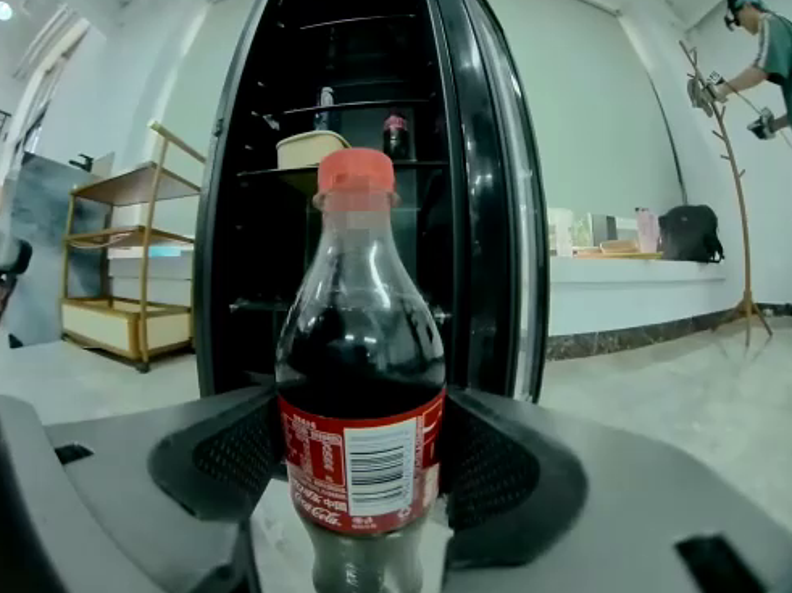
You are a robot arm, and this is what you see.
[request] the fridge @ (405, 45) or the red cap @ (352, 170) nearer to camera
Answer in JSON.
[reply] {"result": "red cap"}
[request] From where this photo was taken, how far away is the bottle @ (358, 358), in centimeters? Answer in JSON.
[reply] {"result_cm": 6}
